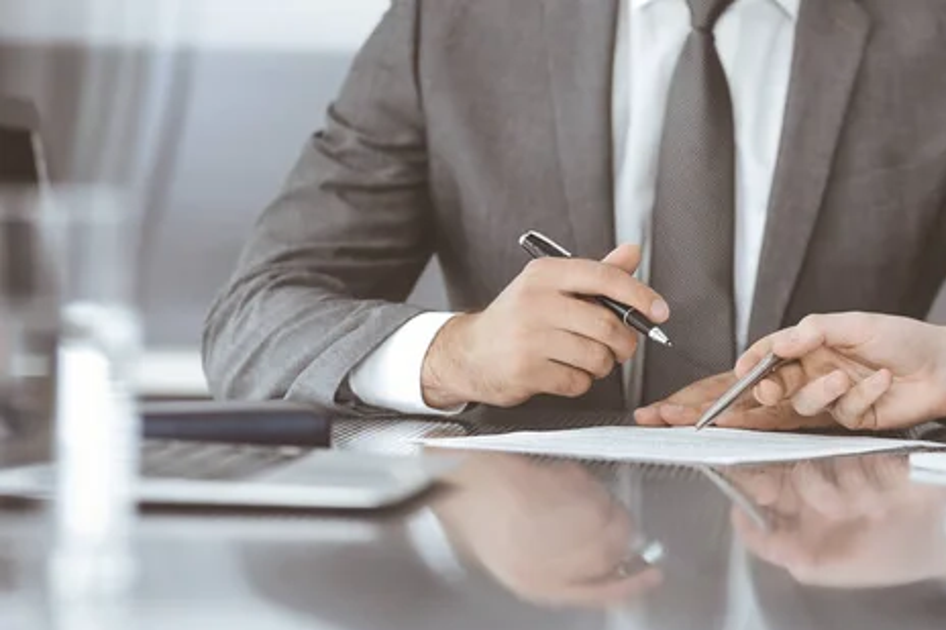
| object length the white paper document near column 677, row 445 | 1 ft |
| the white shirt cuff near column 400, row 368 to the silver pen near column 741, row 390 dist | 1 ft |
| farther from camera (the white shirt cuff near column 400, row 368 vs the white paper document near column 677, row 445) | the white shirt cuff |
